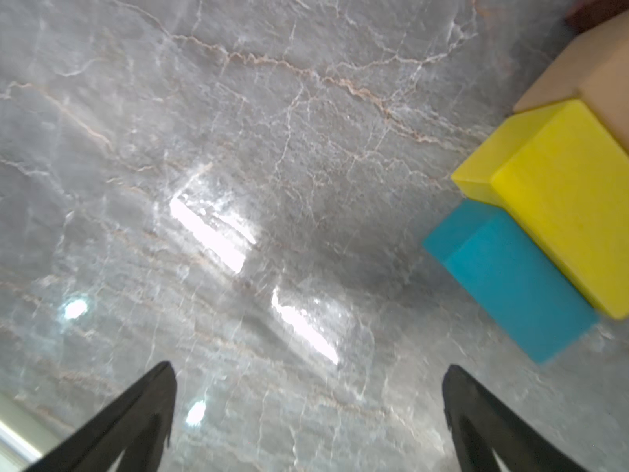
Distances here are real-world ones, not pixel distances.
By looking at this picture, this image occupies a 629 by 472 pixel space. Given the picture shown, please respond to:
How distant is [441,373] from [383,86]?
0.396ft

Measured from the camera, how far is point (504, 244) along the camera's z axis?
0.280ft

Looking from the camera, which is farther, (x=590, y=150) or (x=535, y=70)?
(x=535, y=70)

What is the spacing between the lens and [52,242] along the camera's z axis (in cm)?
12.5

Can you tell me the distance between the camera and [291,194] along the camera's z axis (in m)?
0.114

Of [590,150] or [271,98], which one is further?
[271,98]

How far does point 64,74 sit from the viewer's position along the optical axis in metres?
0.108

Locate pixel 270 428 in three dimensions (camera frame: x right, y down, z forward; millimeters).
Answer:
(-23, 94, 141)

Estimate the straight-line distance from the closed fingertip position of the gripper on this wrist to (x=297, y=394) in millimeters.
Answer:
47

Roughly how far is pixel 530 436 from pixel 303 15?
0.454 ft

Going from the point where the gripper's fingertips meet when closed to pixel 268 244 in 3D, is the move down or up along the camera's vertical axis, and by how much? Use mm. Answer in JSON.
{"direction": "up", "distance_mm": 45}

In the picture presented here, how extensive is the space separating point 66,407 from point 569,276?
0.241m

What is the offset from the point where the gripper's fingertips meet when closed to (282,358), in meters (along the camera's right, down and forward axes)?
(-0.013, 0.008, 0.035)

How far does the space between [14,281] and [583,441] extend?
287 mm

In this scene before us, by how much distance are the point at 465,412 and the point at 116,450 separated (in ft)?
0.321

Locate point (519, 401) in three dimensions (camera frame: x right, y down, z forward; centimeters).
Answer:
(9.5, 7.2, 12.8)

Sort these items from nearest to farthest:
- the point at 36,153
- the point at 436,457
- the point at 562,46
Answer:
the point at 562,46, the point at 36,153, the point at 436,457

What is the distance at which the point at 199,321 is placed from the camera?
130mm

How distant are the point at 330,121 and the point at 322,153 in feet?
0.040

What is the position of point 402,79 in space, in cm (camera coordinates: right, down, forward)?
(3.4, -5.6, 10.2)

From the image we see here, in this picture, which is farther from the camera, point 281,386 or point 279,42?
point 281,386

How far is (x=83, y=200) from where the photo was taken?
0.393ft

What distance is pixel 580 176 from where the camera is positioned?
77 mm

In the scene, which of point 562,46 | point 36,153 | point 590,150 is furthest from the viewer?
point 36,153

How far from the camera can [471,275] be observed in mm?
89

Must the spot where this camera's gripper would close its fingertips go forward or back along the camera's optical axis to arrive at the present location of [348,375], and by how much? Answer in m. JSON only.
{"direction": "forward", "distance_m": 0.035}

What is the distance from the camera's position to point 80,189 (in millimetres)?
119
